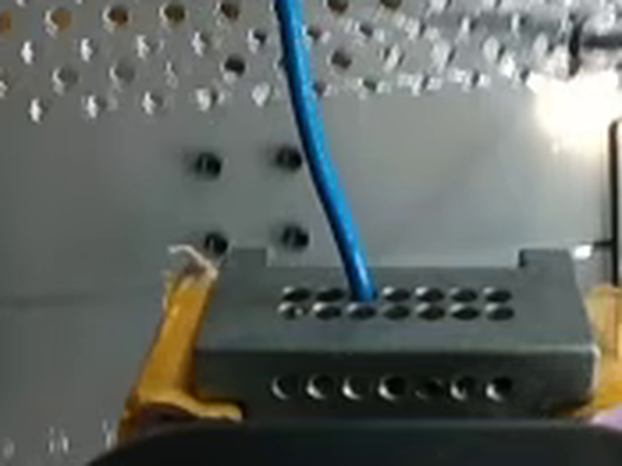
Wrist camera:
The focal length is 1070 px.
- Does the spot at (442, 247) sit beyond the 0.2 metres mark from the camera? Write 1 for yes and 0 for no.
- 1
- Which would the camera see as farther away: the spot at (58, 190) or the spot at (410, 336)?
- the spot at (58, 190)
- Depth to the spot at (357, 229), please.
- 0.417 metres
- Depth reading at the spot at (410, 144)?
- 0.414 metres
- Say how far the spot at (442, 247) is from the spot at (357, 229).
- 0.035 metres
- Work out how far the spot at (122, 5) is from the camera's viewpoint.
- 0.396 metres
